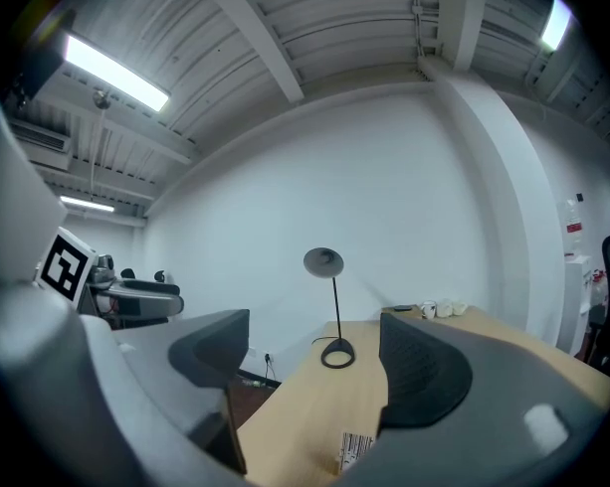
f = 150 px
What's nearer the camera in this picture, the point at <246, 215> or the point at <225, 167>?
The point at <246, 215>
Let me check the distance from the point at <305, 216> to the point at <320, 238>. A rough figure will do. Say it as you would aloud.
Two hundred one millimetres
Please tell me whether the point at <305, 216> or the point at <407, 244> is farther from the camera.
The point at <305, 216>
Out of the point at <262, 260> and the point at <320, 238>, which one is the farther away?
The point at <262, 260>
The point at <297, 302> — depth? A rough figure will do. Say it as you would aloud.
One thousand fifty-eight millimetres
